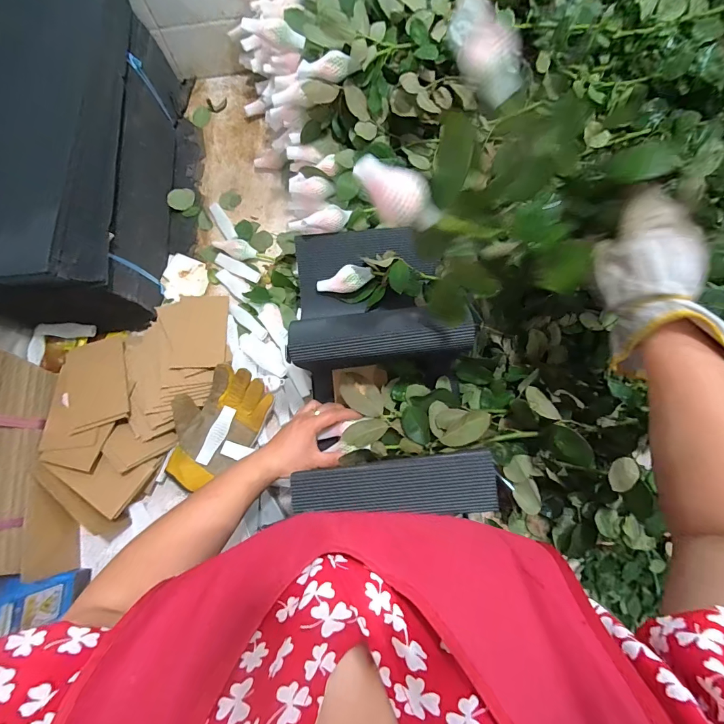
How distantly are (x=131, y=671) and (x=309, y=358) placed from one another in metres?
0.301

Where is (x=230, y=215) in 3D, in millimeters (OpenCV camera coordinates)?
(-256, -285, 729)

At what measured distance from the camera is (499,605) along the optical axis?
0.709ft

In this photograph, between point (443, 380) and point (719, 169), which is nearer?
point (443, 380)

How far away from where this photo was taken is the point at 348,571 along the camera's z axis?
0.229 m

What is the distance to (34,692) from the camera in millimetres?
207

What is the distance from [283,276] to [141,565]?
0.466 metres

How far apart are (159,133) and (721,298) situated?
0.949m

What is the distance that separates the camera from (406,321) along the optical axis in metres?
0.436

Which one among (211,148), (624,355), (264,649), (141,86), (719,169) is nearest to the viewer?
(264,649)

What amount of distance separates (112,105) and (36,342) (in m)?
0.414

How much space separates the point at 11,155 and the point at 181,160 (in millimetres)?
297

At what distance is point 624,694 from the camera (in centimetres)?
16.9

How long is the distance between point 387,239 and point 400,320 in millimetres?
168

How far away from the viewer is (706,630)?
0.198 meters

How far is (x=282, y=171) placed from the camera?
0.736 meters

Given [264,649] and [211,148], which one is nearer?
[264,649]

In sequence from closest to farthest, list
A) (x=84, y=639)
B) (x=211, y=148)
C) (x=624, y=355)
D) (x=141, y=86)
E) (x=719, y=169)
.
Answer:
(x=84, y=639) → (x=624, y=355) → (x=719, y=169) → (x=141, y=86) → (x=211, y=148)

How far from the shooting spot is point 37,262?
0.469 meters

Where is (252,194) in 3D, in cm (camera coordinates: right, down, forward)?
(-21.6, -33.0, 73.9)

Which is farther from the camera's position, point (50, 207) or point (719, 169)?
point (719, 169)

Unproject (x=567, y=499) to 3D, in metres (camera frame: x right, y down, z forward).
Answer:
(0.301, 0.201, 0.552)

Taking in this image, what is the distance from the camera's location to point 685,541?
0.302 m
